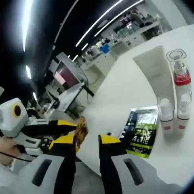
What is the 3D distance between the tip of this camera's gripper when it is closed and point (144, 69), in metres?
0.136

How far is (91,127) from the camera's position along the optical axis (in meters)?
0.405

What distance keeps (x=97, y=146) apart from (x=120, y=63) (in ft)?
2.572

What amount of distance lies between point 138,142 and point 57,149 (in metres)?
0.213

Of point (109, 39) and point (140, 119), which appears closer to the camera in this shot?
point (140, 119)

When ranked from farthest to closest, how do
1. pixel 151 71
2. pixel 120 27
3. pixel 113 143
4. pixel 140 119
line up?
pixel 120 27 → pixel 140 119 → pixel 151 71 → pixel 113 143

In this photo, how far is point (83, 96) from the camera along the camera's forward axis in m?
1.994

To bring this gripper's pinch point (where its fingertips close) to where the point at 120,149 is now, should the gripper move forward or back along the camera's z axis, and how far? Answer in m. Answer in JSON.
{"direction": "back", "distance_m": 0.057}

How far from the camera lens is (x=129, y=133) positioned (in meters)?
0.238

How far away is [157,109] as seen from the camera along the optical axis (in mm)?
218

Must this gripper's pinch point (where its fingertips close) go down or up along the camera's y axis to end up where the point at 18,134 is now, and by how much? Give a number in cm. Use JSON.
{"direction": "down", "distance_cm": 2.1}

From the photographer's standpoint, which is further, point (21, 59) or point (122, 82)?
point (21, 59)

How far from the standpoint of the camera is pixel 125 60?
76.2 cm

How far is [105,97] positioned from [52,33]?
10.763 feet

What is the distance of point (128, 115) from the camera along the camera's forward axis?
30.0 centimetres

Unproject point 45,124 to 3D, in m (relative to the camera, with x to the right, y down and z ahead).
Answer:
(-0.113, 0.062, 0.159)

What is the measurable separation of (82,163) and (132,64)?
0.687 meters

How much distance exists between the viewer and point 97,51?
13.596 ft

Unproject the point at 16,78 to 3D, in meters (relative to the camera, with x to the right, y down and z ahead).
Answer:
(-3.054, -0.733, 2.162)

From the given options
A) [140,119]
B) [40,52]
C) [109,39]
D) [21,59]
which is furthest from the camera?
[109,39]

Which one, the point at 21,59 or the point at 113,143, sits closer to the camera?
the point at 113,143

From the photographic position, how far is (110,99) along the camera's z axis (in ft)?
1.561

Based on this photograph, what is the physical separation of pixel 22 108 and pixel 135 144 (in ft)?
0.970

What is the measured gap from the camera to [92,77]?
3.575 metres

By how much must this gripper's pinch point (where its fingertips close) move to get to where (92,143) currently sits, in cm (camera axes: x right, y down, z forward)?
(-1.0, 13.3, 18.3)

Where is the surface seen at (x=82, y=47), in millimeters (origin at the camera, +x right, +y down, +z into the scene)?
(-805, -2956, 4450)

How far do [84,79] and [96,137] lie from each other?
462 millimetres
